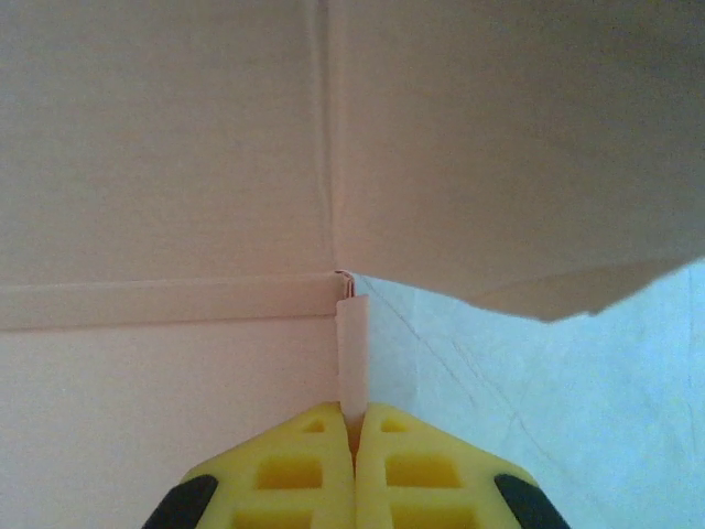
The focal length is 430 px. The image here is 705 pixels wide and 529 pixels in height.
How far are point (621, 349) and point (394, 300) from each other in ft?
0.238

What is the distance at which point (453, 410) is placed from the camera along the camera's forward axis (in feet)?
0.422

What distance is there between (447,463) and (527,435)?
0.074m

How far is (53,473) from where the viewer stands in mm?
125

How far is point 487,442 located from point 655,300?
0.229ft

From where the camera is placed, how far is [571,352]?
0.433 ft

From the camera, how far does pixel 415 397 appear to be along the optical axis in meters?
0.129

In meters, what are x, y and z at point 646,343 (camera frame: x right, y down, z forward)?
(0.093, 0.024, 0.133)

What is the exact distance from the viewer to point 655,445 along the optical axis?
13.1 centimetres

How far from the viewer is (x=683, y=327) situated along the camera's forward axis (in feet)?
0.441

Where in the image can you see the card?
[350, 353]

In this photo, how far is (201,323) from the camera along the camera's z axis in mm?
131

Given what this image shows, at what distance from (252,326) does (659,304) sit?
127mm

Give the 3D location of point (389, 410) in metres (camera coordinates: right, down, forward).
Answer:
(0.008, 0.029, 0.086)

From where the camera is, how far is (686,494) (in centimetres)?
12.9
